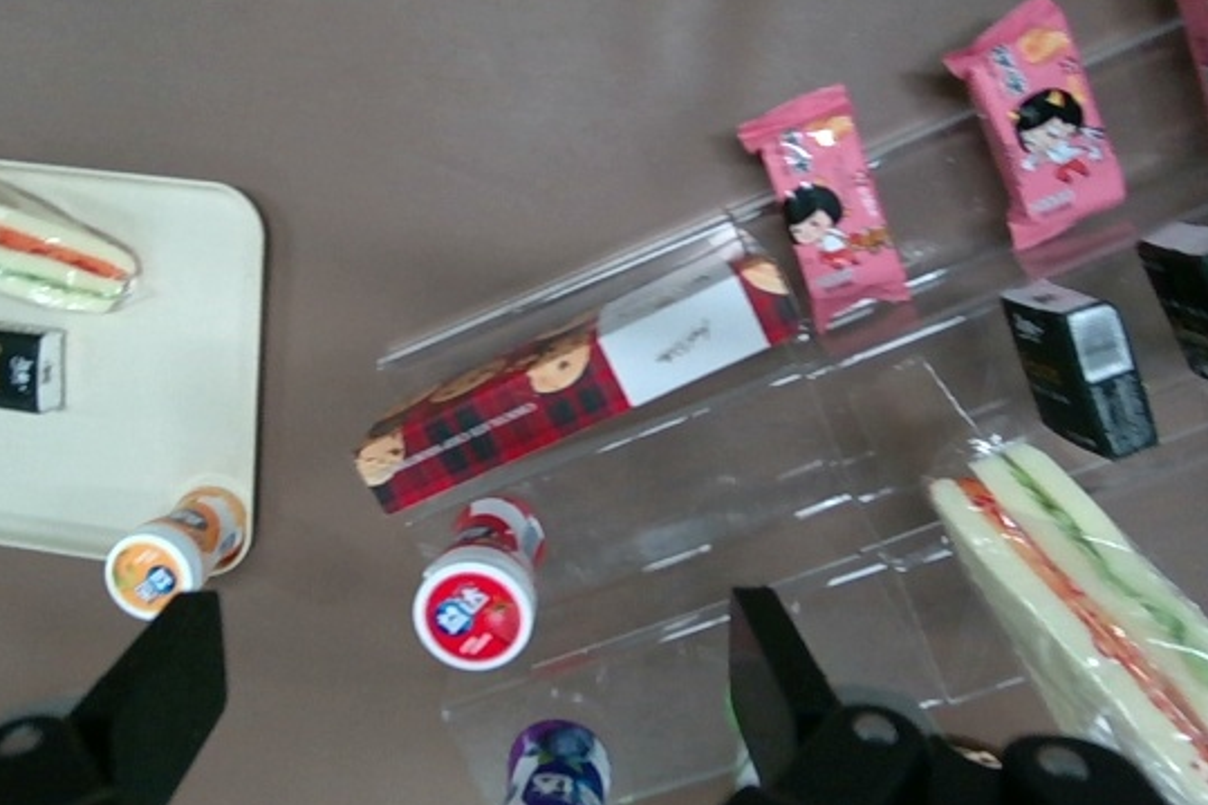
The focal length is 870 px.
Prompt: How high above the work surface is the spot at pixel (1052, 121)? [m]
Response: approximately 0.067 metres

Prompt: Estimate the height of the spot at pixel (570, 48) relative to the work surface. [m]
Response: approximately 0.000 metres

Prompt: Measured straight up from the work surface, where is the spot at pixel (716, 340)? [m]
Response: approximately 0.112 metres

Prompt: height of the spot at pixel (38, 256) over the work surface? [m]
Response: approximately 0.023 metres

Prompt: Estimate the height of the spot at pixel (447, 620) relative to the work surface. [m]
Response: approximately 0.173 metres

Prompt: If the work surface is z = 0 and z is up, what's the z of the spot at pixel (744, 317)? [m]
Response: approximately 0.112 metres

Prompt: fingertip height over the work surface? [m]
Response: approximately 0.389 metres

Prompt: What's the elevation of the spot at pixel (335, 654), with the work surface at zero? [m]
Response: approximately 0.000 metres

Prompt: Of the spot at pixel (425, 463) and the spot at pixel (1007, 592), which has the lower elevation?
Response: the spot at pixel (425, 463)

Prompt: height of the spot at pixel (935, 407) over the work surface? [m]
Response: approximately 0.015 metres

